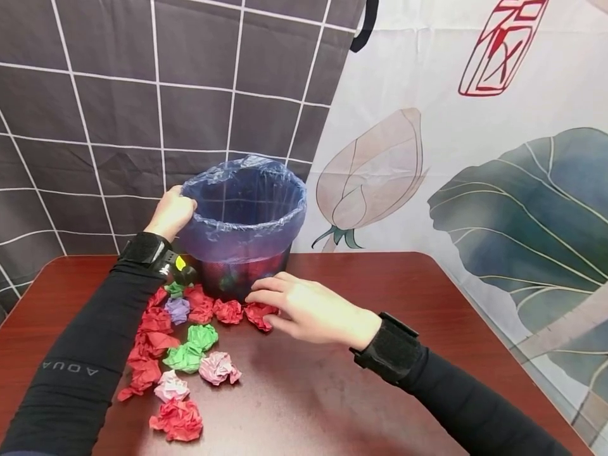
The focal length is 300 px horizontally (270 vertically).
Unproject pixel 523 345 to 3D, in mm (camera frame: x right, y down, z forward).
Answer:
(447, 270, 678)

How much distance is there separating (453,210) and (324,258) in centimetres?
34.0

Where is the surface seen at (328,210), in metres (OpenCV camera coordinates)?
(0.058, -0.047, 0.735)

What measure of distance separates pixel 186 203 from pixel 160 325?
0.879 ft

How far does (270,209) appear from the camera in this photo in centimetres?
67.3

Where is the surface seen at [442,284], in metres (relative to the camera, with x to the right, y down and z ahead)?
(0.335, 0.154, 0.783)

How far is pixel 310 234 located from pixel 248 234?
334mm

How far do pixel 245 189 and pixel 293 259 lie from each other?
27.3 cm

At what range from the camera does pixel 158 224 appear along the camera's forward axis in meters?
0.398

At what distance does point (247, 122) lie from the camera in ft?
1.820

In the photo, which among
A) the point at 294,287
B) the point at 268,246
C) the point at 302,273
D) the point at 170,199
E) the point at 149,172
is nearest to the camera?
the point at 294,287

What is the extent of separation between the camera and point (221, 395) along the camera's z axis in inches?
18.95

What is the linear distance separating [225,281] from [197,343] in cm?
13.3

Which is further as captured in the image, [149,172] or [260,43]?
[149,172]

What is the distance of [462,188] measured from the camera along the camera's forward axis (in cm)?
75.5

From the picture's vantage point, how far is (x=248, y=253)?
499 mm

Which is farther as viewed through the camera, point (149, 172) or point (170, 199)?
point (149, 172)

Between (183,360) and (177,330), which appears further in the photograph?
(177,330)

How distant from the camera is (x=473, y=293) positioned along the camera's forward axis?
784 mm

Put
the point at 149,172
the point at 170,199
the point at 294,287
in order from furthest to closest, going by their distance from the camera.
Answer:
the point at 149,172 → the point at 170,199 → the point at 294,287

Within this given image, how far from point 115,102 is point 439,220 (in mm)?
770

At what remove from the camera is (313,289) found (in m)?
0.406

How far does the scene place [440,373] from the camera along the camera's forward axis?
0.359m
